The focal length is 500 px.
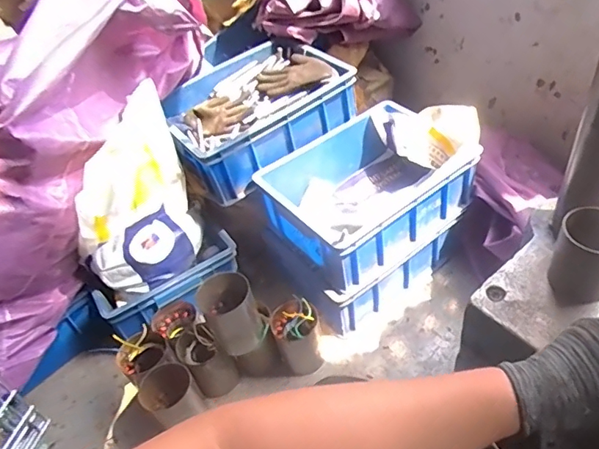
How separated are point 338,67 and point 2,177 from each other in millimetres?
659

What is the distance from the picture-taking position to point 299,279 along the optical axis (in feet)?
3.486

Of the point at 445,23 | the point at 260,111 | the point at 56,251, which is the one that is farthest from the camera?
the point at 445,23

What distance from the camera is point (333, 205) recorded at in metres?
1.102

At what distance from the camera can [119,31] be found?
86.7cm

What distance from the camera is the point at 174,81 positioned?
43.90 inches

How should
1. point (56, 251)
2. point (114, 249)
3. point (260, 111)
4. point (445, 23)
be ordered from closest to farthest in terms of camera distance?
point (56, 251)
point (114, 249)
point (260, 111)
point (445, 23)

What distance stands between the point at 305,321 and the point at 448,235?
41.8cm

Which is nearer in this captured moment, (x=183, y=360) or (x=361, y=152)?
(x=183, y=360)

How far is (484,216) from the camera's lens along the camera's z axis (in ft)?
3.701

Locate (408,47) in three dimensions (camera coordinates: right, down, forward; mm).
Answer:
(306, -497, 1367)

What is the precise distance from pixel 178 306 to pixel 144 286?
3.22 inches

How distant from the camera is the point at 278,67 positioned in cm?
121.1

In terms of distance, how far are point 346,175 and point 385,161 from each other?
10.1cm

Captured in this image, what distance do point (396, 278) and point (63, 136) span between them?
0.699m

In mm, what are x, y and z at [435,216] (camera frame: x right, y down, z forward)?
(286, -18, 1022)

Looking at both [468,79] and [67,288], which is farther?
[468,79]

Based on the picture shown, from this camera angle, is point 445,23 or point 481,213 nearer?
point 481,213

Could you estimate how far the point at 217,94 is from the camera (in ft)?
3.821

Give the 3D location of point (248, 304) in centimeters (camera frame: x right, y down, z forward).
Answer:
(-8.6, 13.7, 87.4)

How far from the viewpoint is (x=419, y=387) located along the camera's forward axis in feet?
1.312

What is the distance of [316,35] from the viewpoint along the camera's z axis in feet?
3.900

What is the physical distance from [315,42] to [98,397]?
0.919 metres
